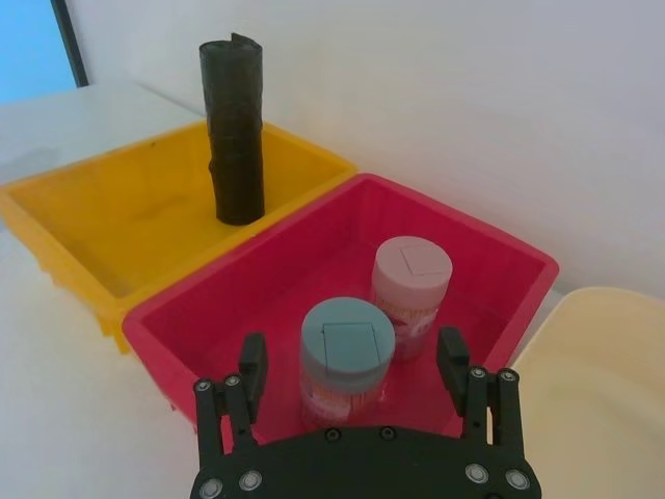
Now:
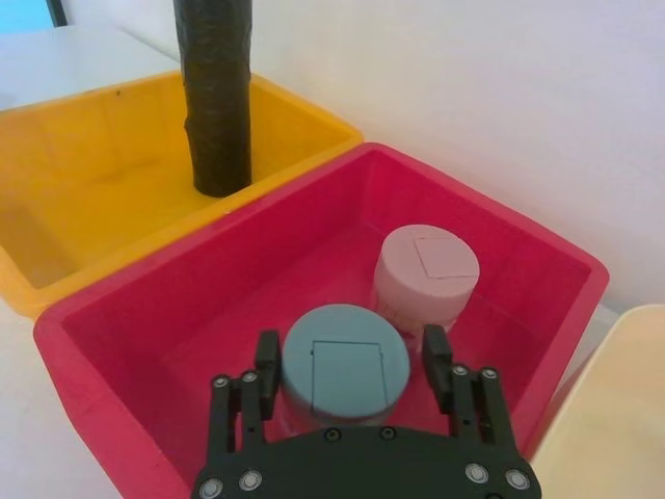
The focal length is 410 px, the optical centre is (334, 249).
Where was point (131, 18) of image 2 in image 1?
[147, 75]
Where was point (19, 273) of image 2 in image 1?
[103, 289]
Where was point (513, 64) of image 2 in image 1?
[473, 105]
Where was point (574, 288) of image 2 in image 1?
[532, 280]
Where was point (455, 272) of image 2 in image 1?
[433, 270]
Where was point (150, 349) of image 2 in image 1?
[197, 347]
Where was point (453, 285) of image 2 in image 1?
[432, 279]
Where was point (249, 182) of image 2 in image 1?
[263, 212]
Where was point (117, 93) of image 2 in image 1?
[152, 144]
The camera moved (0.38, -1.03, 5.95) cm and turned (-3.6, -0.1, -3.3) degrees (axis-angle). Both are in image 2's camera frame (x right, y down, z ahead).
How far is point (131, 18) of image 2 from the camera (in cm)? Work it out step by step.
Match in image 1: (147, 75)
Lens distortion: small
Without the rotation = (147, 75) rotated by (3.6, 0.1, 3.3) degrees = (154, 33)
Shift in x = 154 - 131 = 23 px
Pixels from centre = 154 - 334 = -180 px
Depth = (focal length × move right - pixels from centre × move ahead) / shift = (410 × 0.38 - (-180) × 5.95) / 23 = (155.8 - (-1071)) / 23 = 1226.8 / 23 = 53.3 cm
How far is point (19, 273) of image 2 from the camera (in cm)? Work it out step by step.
Match in image 1: (103, 289)
Lens distortion: small
Without the rotation = (103, 289) rotated by (3.6, 0.1, 3.3) degrees = (103, 250)
Shift in x = 103 - 19 = 84 px
Pixels from centre = 103 - 334 = -231 px
Depth = (focal length × move right - pixels from centre × move ahead) / shift = (410 × 0.38 - (-231) × 5.95) / 84 = (155.8 - (-1374.45)) / 84 = 1530.25 / 84 = 18.2 cm
